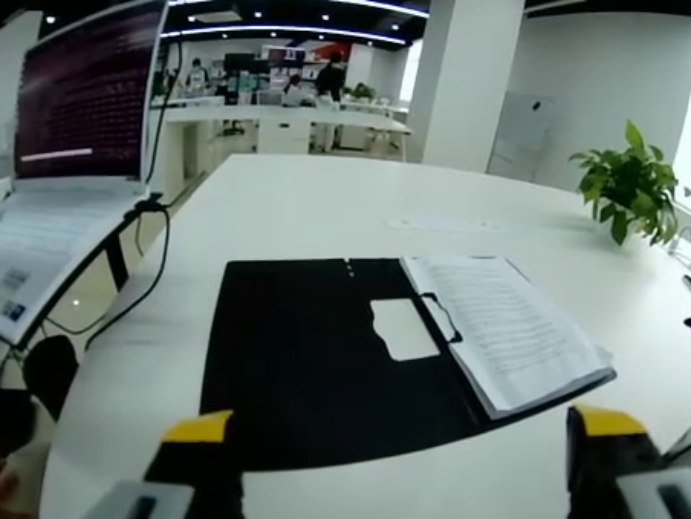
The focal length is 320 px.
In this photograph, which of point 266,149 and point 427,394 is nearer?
point 427,394

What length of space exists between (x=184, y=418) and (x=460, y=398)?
0.27m

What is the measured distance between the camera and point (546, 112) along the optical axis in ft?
8.65

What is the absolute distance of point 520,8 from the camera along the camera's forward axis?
208.0 centimetres

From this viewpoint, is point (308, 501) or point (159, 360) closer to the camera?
point (308, 501)

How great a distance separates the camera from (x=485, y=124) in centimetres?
276.8

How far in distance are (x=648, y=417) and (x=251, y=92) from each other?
18.950 ft

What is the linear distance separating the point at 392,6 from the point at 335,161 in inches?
189.46

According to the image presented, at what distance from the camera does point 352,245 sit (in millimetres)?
552

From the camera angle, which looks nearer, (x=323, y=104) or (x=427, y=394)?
(x=427, y=394)

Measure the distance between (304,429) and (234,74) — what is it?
19.200 ft

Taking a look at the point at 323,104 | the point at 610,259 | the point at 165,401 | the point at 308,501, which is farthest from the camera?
the point at 323,104

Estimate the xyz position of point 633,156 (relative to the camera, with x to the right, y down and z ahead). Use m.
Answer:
(0.837, -0.324, 0.634)

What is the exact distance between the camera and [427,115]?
2726 millimetres

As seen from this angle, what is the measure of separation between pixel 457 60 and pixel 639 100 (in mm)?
1705

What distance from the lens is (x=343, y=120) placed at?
245.6 cm

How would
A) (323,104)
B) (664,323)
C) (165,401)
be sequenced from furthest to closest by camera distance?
(323,104), (664,323), (165,401)

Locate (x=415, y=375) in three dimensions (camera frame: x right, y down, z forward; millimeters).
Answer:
(70, 121, 314)

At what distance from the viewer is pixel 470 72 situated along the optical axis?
2464 millimetres

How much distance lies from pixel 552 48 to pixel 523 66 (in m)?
0.52

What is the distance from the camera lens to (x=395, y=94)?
6427mm

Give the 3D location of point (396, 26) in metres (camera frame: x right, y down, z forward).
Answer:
(0.840, -4.971, 5.514)

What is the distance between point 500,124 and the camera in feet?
10.79
